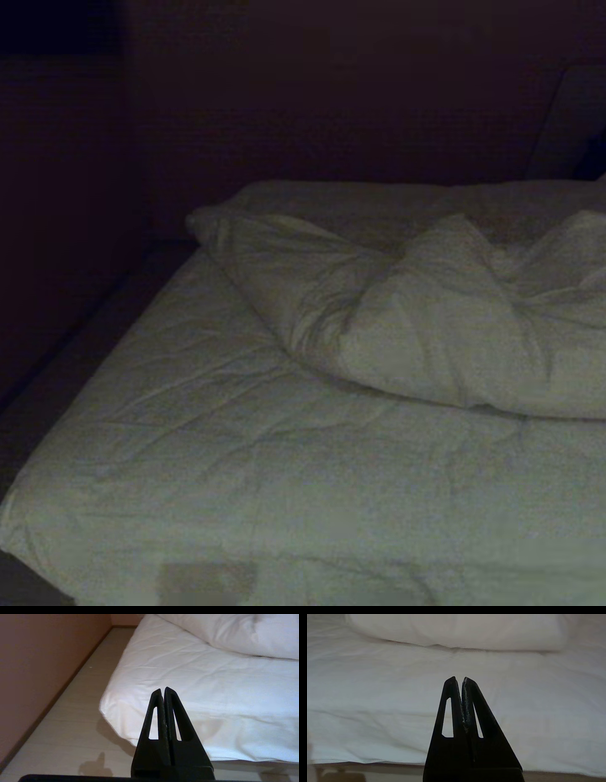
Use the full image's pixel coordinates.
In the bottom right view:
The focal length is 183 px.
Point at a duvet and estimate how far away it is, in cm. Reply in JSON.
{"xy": [458, 623], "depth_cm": 49.6}
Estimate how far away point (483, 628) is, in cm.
50.6
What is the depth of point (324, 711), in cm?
48.6
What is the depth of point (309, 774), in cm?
86.2
